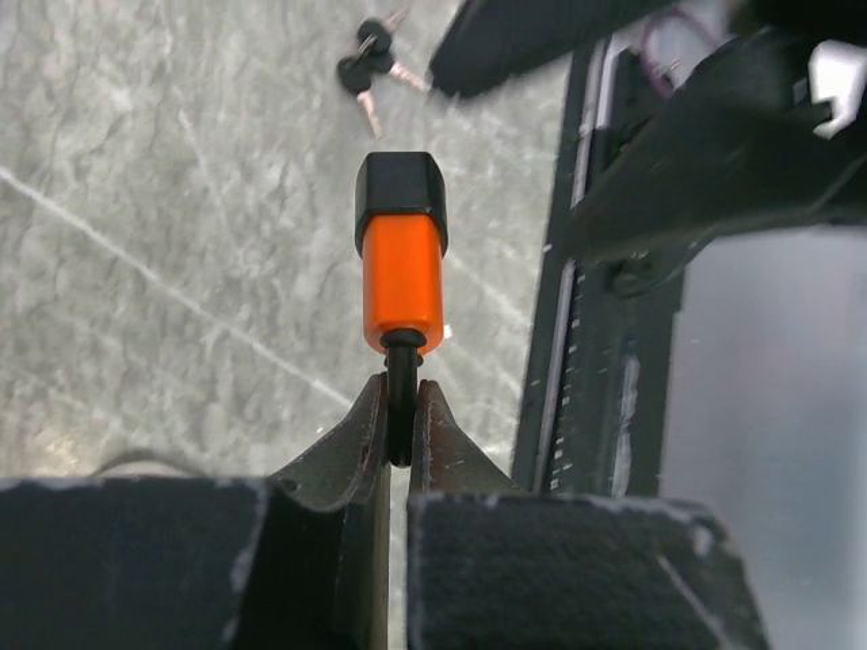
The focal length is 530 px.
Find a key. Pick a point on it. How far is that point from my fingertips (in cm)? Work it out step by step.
Where the fingertips would meet: pixel (410, 391), depth ≈ 14.9 cm
Key: pixel (354, 73), depth ≈ 34.6 cm
Ahead = object depth - fingertip depth = 34.6 - 14.9 = 19.7 cm
Right of the fingertips ≈ -4.5 cm
Down from the fingertips ≈ -18.5 cm
Distance = √(ahead² + right² + down²) = √(19.7² + (-4.5)² + (-18.5)²) = 27.4 cm
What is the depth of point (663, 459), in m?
0.457
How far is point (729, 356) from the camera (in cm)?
51.0
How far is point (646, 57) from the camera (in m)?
0.480
